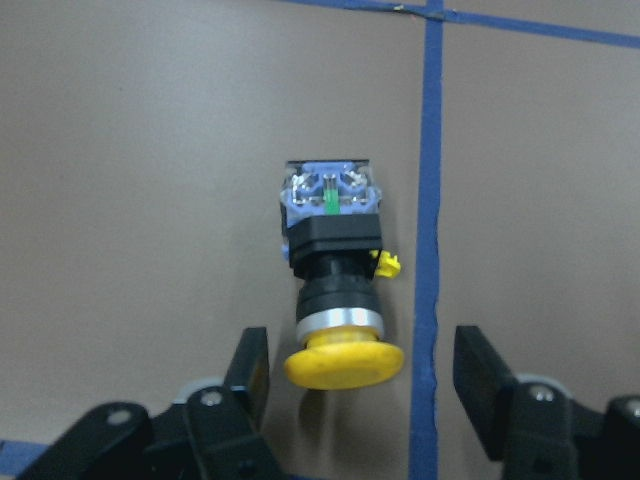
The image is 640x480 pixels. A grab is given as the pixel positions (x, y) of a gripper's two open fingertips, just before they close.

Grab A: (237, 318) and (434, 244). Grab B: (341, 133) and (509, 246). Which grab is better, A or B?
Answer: A

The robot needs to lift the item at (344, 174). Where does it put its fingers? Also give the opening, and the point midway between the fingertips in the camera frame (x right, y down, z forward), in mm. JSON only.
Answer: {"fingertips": [[255, 283], [423, 274]], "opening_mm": 66, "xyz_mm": [5, 16, 182]}

